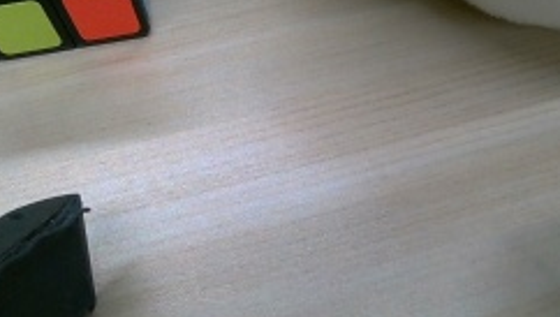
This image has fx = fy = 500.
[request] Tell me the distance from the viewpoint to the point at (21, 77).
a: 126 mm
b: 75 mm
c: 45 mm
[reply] a
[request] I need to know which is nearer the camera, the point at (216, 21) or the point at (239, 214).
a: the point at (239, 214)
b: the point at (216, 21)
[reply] a
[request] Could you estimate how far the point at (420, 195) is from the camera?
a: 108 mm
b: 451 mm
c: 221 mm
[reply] a
